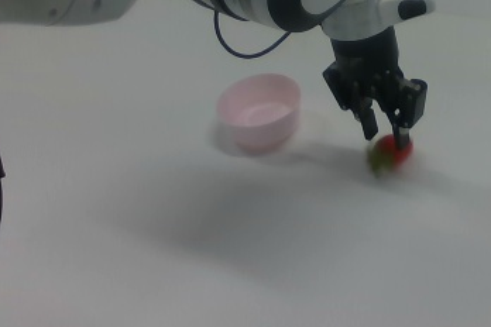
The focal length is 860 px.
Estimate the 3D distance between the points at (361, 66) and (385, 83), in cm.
4.4
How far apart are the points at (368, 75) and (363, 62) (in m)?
0.02
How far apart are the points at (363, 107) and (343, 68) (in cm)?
9.8
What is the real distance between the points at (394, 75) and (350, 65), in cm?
5.4
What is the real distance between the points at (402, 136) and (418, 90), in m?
0.08
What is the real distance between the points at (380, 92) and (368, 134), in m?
0.10
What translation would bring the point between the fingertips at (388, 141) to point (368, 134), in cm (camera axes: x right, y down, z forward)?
-2.4, -0.8, 0.4
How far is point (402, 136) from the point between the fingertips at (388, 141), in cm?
3.9
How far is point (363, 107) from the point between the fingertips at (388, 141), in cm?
5.4
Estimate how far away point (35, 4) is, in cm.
63.7
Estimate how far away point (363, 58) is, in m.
0.96
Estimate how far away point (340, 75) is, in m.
1.04
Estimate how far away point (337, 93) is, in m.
1.05
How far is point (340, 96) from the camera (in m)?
1.05
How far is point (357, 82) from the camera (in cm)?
100.9
